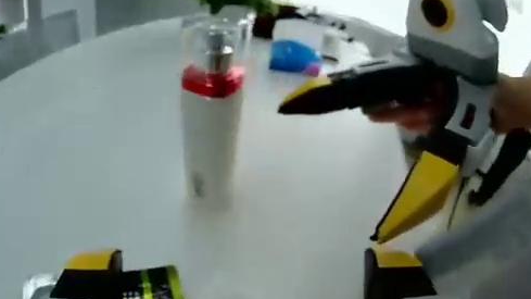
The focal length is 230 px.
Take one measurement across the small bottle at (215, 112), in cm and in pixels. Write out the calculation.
True size ≈ 4.2 cm
Endpoints: (182, 110), (239, 115)
Size in the image = √((239 - 182)² + (115 - 110)²) = 57 px
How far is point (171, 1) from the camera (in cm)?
209.2
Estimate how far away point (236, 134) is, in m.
0.18
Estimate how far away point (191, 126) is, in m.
0.17
